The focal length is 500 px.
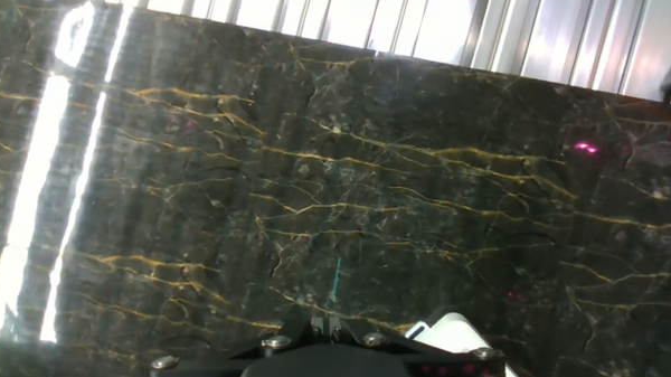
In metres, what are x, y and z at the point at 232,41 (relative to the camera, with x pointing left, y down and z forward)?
(0.085, -0.121, 0.418)

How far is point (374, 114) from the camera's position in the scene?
40.8cm

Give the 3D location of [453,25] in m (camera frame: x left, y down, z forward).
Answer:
(-0.094, -0.130, 0.404)

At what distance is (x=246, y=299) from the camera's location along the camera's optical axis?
1.367 feet

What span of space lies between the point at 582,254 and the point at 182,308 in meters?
0.323

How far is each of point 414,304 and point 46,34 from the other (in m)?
0.383

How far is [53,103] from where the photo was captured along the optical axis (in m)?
0.431

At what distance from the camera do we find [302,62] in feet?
1.356

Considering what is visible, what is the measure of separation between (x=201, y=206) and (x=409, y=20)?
8.96 inches

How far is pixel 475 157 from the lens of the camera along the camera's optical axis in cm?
40.1

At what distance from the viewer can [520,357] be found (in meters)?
0.398

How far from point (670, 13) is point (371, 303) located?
32.4cm

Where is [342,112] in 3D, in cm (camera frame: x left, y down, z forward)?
(-0.6, -6.2, 41.0)

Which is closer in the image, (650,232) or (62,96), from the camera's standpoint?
(650,232)

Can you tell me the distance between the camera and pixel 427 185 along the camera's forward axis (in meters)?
0.405

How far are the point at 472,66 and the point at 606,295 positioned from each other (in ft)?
0.677

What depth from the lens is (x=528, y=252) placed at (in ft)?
1.304

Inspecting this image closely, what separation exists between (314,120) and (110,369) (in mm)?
270

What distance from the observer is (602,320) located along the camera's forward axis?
1.288ft

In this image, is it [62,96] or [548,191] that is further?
[62,96]

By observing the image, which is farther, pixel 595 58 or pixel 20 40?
pixel 20 40
